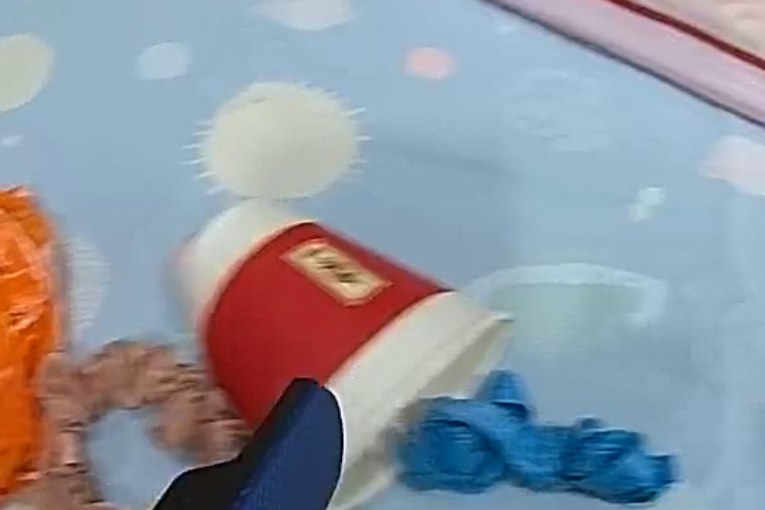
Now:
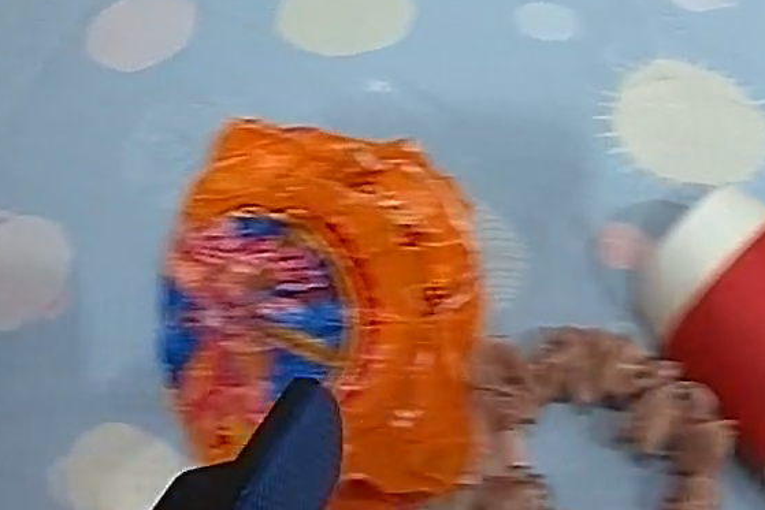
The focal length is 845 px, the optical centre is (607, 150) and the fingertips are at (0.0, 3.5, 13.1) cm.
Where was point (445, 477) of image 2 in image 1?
[1, 473]
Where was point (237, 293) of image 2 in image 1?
out of view
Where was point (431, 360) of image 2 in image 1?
[9, 375]
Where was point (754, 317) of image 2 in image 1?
[255, 322]
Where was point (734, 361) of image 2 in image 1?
[237, 364]
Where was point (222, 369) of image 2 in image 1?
out of view
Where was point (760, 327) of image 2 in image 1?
[259, 331]
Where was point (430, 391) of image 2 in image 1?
[7, 401]
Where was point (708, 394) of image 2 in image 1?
[220, 395]
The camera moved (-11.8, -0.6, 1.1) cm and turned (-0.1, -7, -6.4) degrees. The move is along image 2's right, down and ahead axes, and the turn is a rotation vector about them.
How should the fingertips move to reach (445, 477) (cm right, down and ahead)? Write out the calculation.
Same point in image 1: (1, 473)
Lens distortion: too large to triangulate
Estimated depth ≈ 19.0 cm
Right of the camera ≈ -3.9 cm
Down from the camera ≈ 7.9 cm
Offset = (right, down, depth) − fingertips = (-3.9, 7.9, 19.0) − (0.0, 3.5, 13.1) = (-3.9, 4.4, 5.9) cm
Is that point where the fingertips would close? no
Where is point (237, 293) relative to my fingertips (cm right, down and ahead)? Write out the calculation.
Same point in image 1: out of view, so can't triangulate
Estimated depth ≈ 21.5 cm
Right of the camera ≈ -10.2 cm
Down from the camera ≈ 3.9 cm
Offset = (right, down, depth) − fingertips = (-10.2, 3.9, 21.5) − (0.0, 3.5, 13.1) = (-10.2, 0.4, 8.4) cm
Is that point where the fingertips would close? no
